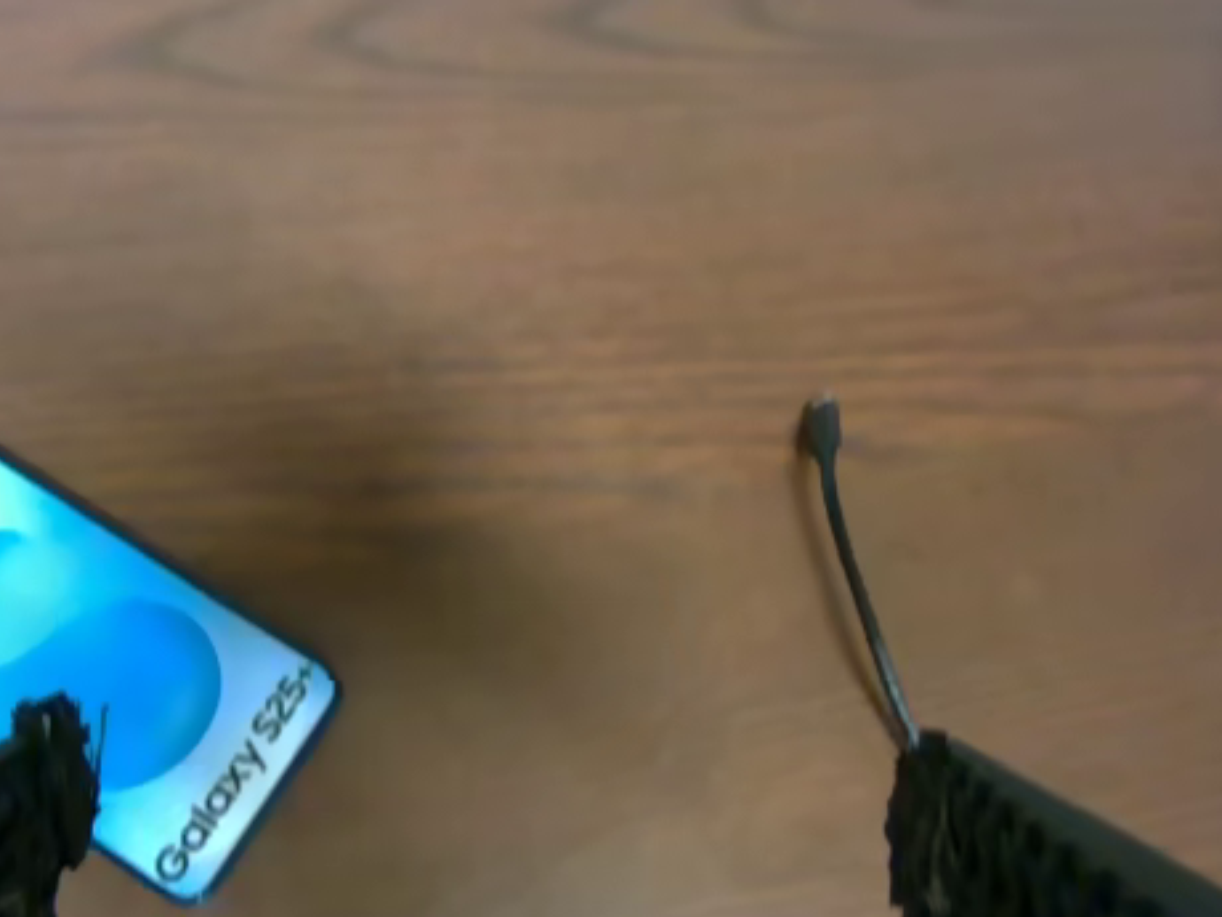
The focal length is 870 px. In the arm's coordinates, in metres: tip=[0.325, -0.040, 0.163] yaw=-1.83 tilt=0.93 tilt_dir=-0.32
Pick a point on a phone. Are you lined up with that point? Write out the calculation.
Phone: at (59, 665)
Spot straight below the gripper: (436, 864)
Offset right in the image ≈ -0.114 m
Offset up in the image ≈ 0.052 m
Image right, in the arm's axes = (cos(yaw), sin(yaw)) = (cos(-1.83), sin(-1.83)) = (-0.256, -0.967)
Image up, in the arm's axes = (-sin(yaw), cos(yaw)) = (0.967, -0.256)
Move = offset right × image right + offset up × image up = -0.114 × (-0.256, -0.967) + 0.052 × (0.967, -0.256) = (0.079, 0.097) m
Goal = tip + move = (0.325, -0.040) + (0.079, 0.097) = (0.404, 0.057) m
Length of the move = √(0.079² + 0.097²) = 0.125 m
Lined up (within 0.02 m)? 0.125 ≥ 0.02, so no
